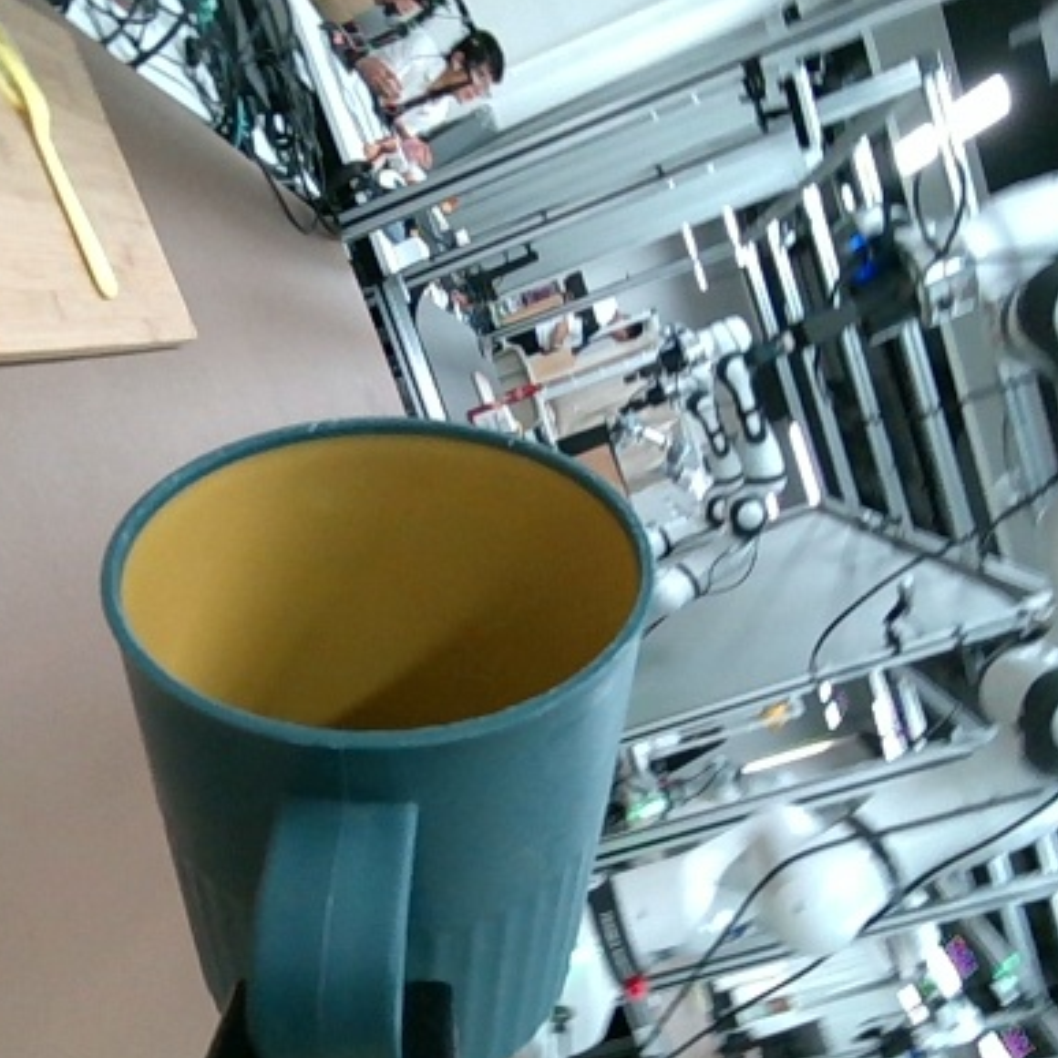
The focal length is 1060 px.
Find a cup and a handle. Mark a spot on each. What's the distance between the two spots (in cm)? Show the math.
Cup: pixel (375, 616), depth ≈ 19.6 cm
Handle: pixel (332, 900), depth ≈ 11.9 cm
Difference across the image ≈ 3.4 cm
Depth difference = 19.6 - 11.9 = 7.7 cm
Total distance = √(difference across the image² + depth difference²) = √(3.4² + 7.7²) = 8.4 cm
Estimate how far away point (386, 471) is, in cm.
18.2
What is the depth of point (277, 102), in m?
1.381
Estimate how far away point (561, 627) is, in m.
0.180
